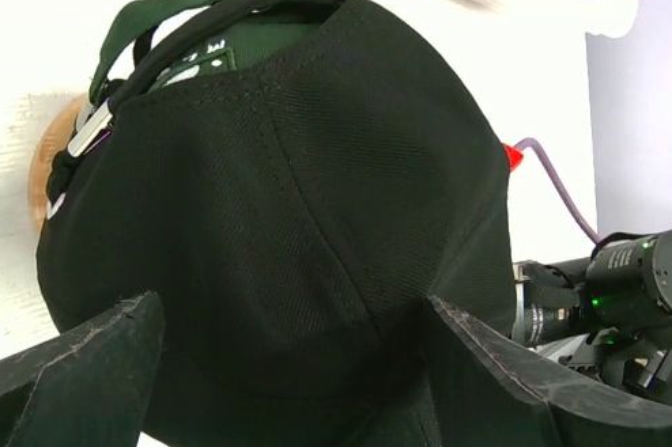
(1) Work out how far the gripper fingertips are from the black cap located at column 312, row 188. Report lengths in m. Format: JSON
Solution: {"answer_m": 0.034}
